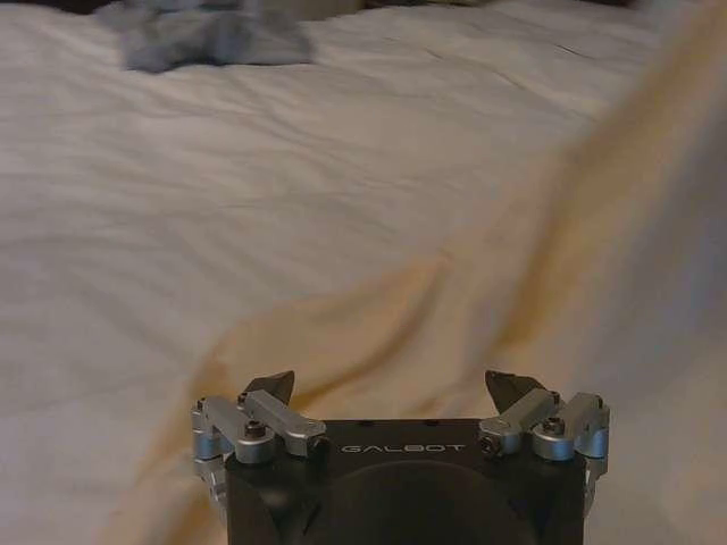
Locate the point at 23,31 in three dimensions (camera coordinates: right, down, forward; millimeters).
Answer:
(-780, -564, 1014)

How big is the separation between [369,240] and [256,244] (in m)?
0.110

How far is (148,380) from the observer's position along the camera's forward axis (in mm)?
288

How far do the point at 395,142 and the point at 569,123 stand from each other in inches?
12.81

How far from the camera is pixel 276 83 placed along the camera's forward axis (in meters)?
0.827

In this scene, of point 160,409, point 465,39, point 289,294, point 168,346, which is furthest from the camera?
point 465,39

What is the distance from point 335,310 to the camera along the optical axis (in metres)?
0.340

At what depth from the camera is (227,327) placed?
1.091 feet

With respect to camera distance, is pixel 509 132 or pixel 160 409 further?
pixel 509 132

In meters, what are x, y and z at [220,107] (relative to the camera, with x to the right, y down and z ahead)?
(-0.221, -0.262, 0.681)

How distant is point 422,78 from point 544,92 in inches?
9.62

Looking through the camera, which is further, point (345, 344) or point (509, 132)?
point (509, 132)

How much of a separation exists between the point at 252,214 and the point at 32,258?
7.63 inches

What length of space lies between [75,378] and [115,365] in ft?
0.076

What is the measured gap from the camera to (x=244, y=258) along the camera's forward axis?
1.319ft

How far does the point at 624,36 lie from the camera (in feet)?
4.430

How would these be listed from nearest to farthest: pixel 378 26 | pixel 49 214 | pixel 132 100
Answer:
pixel 49 214, pixel 132 100, pixel 378 26

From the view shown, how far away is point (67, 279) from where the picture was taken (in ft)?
1.166

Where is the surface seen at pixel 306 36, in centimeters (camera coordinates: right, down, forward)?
(-16.2, -65.9, 121.2)

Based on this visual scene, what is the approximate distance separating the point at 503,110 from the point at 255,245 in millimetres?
568

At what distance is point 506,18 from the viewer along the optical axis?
1439 mm

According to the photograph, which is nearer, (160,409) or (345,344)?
(160,409)

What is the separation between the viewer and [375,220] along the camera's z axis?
47.4 cm
